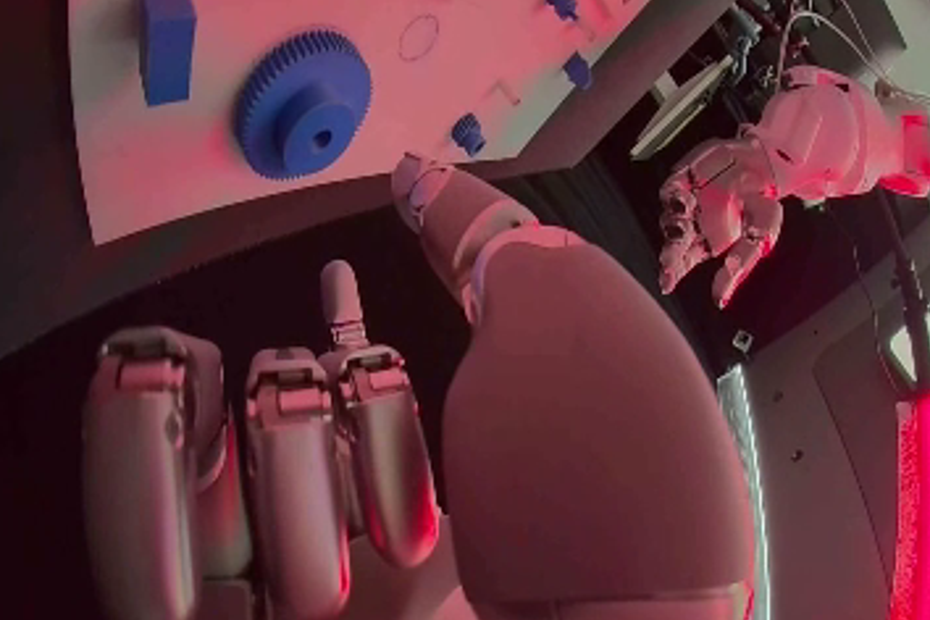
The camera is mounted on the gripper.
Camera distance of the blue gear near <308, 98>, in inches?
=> roughly 4.8 inches
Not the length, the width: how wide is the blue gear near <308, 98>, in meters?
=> roughly 0.056 meters
